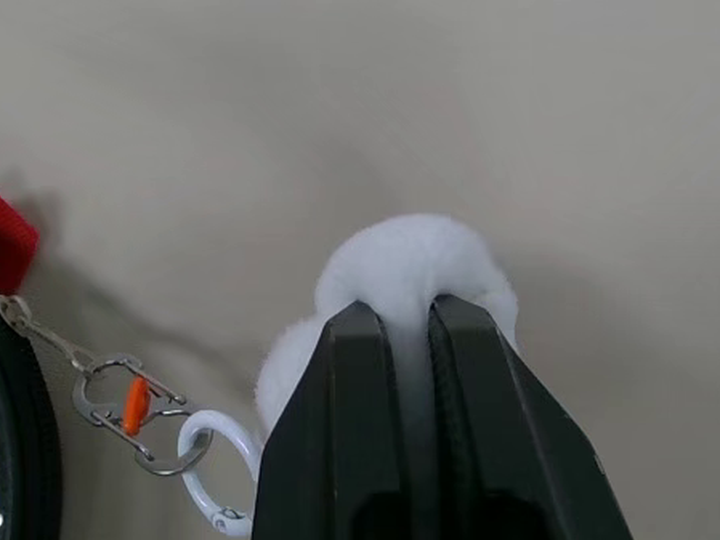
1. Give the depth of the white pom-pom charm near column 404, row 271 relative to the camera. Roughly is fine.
Approx. 9 centimetres
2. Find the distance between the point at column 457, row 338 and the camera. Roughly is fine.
Approx. 7 centimetres
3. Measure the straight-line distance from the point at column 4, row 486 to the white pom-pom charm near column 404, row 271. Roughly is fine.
Approx. 9 centimetres
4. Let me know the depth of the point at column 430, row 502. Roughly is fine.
Approx. 7 centimetres
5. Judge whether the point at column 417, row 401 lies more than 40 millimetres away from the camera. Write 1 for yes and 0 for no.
1
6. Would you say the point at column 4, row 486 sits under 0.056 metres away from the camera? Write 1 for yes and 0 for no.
0
